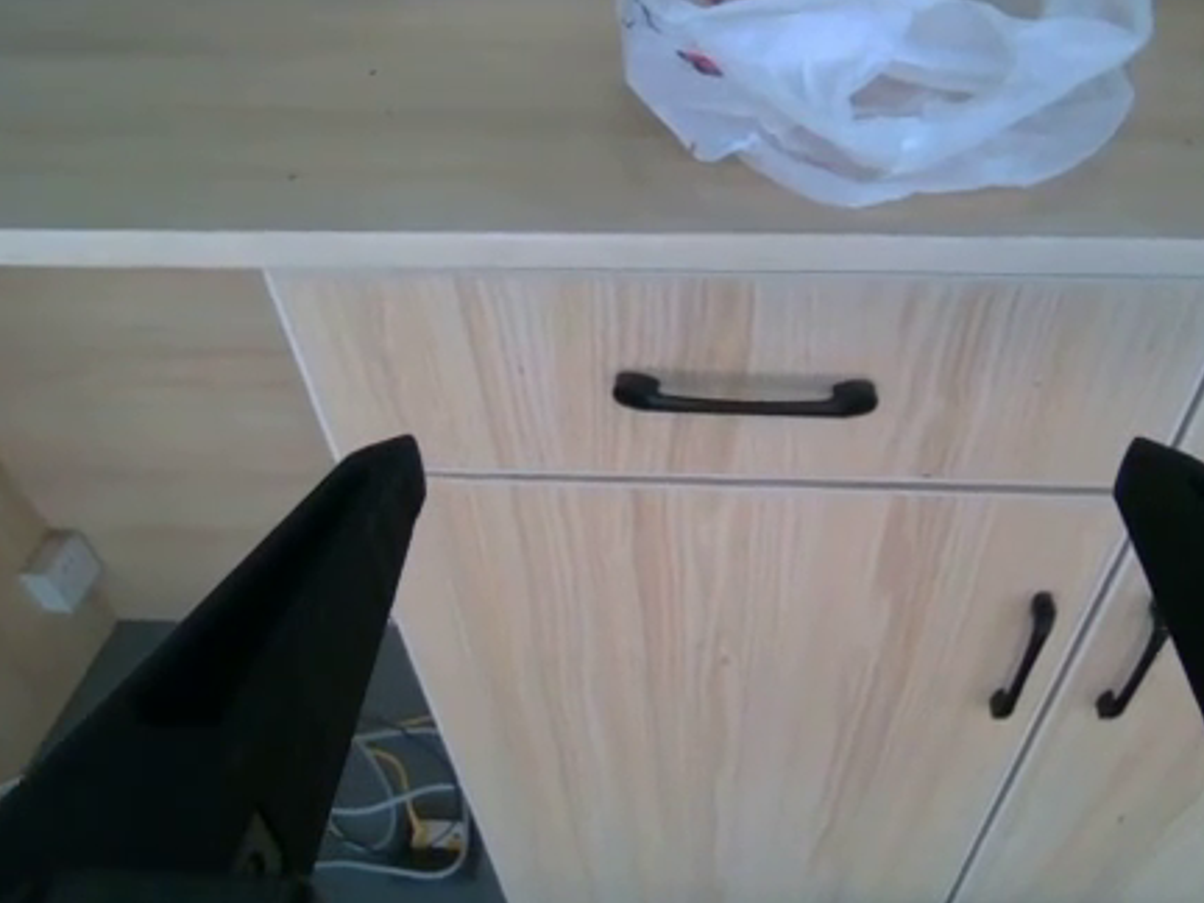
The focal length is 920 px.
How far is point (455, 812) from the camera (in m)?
1.17
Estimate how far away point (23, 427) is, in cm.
107.2
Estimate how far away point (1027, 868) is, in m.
0.86
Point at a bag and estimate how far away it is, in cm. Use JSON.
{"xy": [882, 90], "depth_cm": 37.0}
